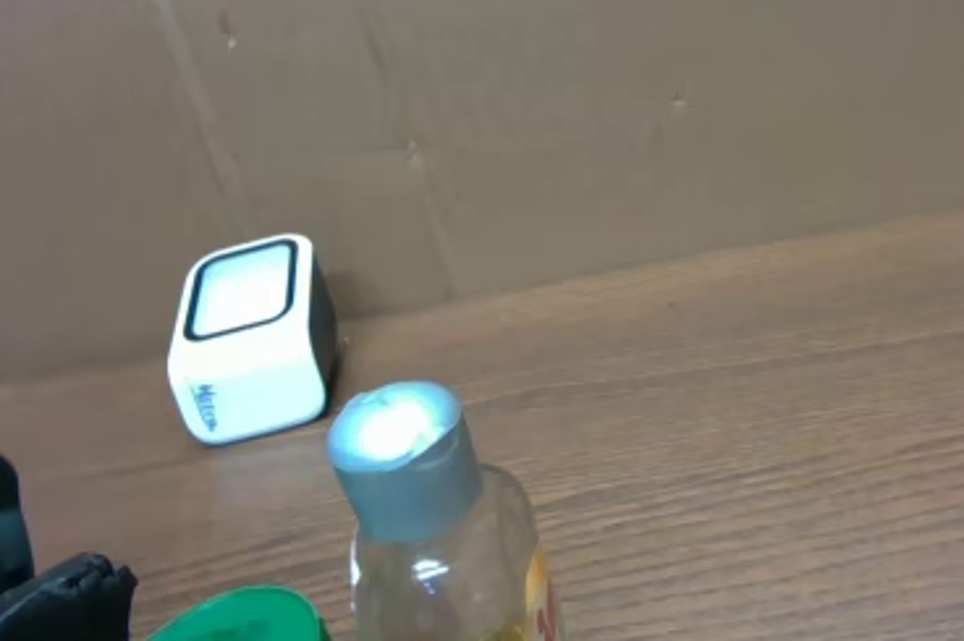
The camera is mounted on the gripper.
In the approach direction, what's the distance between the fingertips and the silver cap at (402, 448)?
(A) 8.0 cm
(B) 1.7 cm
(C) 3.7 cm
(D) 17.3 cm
(A)
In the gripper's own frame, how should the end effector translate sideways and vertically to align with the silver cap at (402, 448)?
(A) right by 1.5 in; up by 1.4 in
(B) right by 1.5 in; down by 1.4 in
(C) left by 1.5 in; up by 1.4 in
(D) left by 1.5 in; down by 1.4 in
(D)
